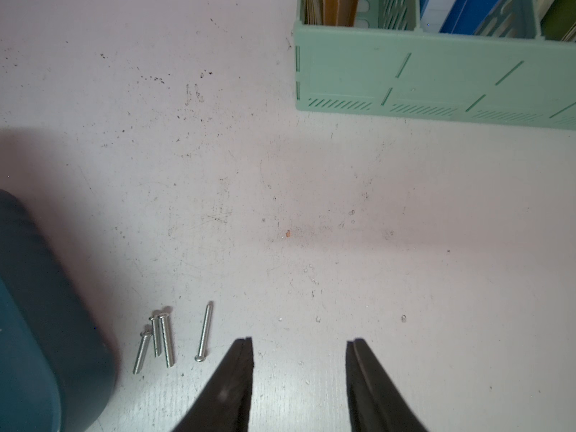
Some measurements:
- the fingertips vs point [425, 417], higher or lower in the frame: higher
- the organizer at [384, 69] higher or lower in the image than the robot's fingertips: higher
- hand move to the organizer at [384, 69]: right 6 centimeters, up 10 centimeters, forward 16 centimeters
